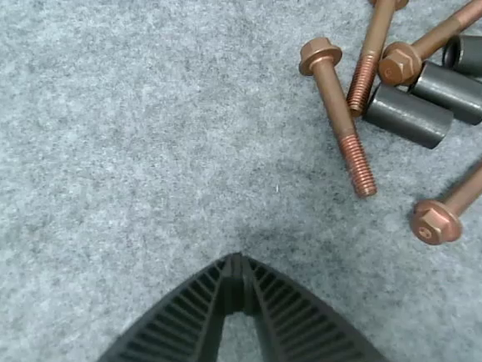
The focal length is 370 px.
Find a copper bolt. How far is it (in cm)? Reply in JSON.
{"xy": [320, 56], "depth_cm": 17.1}
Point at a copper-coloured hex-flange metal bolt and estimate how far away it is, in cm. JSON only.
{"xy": [435, 224], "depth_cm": 14.8}
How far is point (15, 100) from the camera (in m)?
0.175
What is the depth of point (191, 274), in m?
0.153
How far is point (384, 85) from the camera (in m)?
0.166
